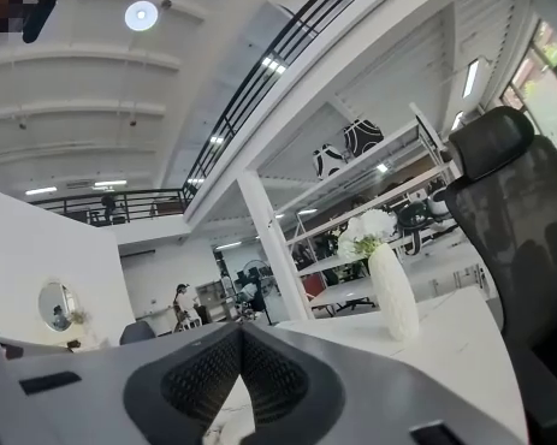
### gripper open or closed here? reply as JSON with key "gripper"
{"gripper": "closed"}

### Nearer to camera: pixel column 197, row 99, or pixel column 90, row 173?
Pixel column 197, row 99 sits closer.

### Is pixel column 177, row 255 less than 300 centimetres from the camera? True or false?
False.

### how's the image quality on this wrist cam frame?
tilted, wide-angle, a bit soft

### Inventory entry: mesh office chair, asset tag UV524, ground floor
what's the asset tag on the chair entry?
The chair's asset tag is UV524.

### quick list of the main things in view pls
vase with flowers, office chair, table, shelves, mirror, railing, person

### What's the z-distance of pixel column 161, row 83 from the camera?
Somewhere near 380 centimetres.

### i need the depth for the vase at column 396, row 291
Somewhere near 32 centimetres.

